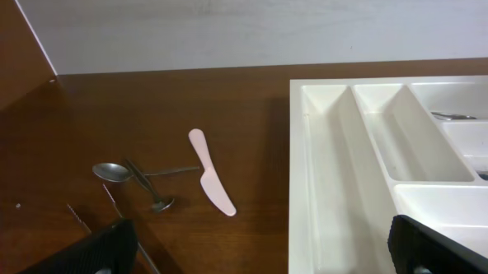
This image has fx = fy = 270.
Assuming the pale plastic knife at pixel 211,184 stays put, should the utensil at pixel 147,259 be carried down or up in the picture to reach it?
up
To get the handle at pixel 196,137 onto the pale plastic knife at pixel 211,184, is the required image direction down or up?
down
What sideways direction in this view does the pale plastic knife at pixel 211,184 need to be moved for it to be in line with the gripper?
right
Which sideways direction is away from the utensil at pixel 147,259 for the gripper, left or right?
right
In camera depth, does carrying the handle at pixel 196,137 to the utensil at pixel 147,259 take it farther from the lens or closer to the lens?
closer
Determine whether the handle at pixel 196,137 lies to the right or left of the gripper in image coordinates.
left
